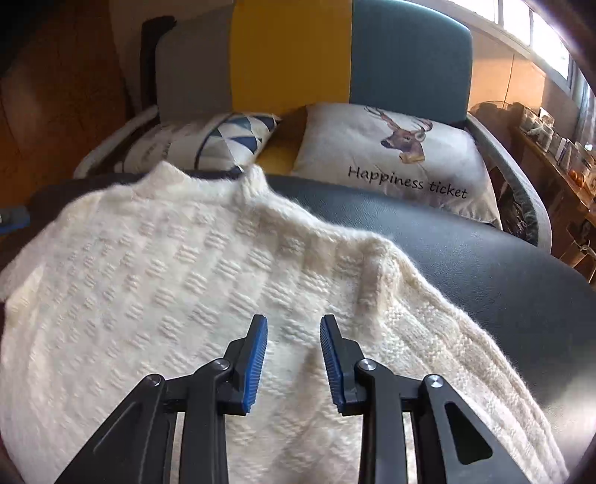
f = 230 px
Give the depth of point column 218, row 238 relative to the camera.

16.9 cm.

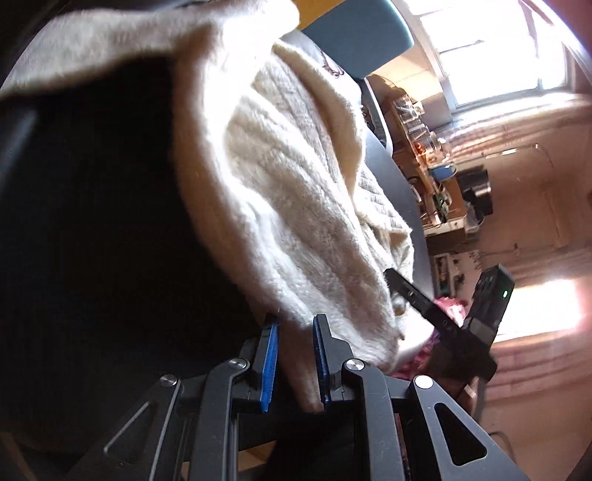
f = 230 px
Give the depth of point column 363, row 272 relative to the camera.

15.0 cm.

